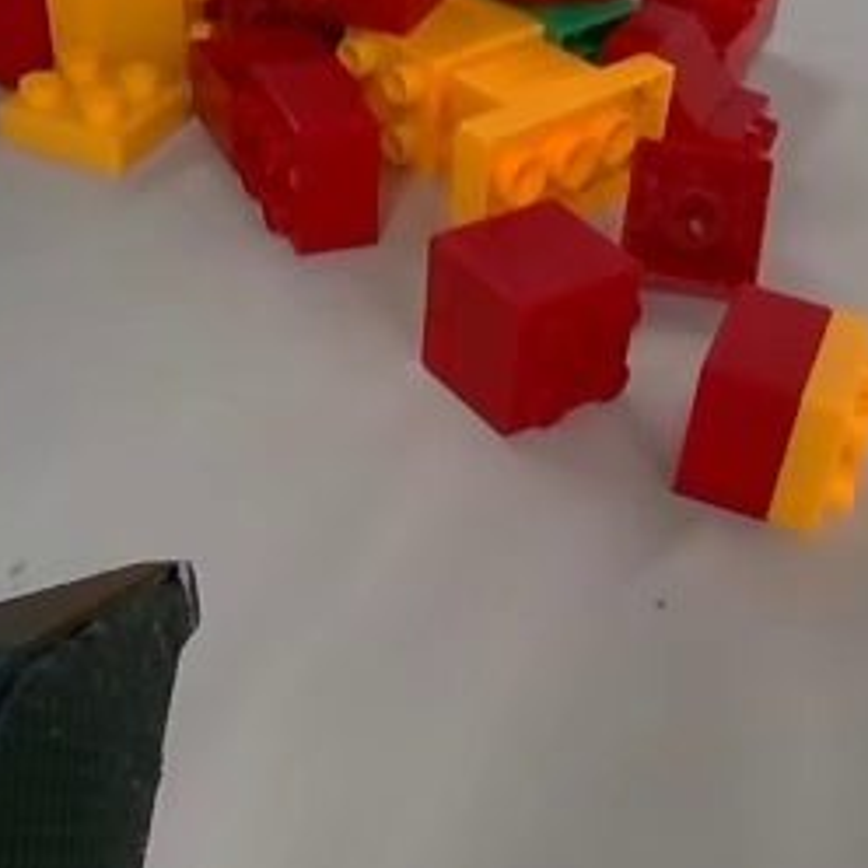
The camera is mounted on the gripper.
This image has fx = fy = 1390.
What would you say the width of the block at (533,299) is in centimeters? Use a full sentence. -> In reality, the block at (533,299) is 4.2cm wide.
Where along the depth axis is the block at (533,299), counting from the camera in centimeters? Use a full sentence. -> From where the picture was taken, the block at (533,299) is about 25.5cm away.
